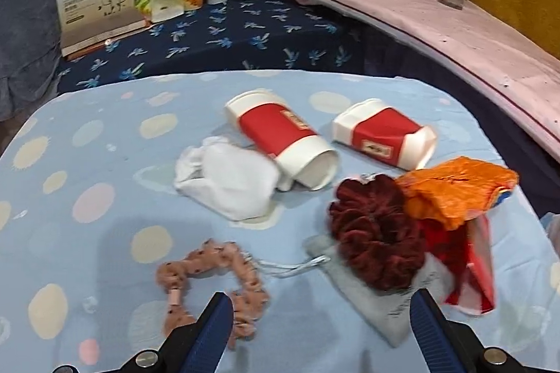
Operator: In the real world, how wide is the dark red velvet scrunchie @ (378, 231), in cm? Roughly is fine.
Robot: approximately 6 centimetres
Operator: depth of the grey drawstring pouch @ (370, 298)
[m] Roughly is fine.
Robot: approximately 0.21 metres
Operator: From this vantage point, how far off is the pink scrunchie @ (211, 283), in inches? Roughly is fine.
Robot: approximately 8 inches
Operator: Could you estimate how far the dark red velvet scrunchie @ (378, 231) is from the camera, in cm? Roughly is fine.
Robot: approximately 21 centimetres
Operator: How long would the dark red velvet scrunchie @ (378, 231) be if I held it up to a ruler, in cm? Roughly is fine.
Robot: approximately 9 centimetres
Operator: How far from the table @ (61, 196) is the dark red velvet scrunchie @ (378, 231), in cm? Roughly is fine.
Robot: approximately 29 centimetres
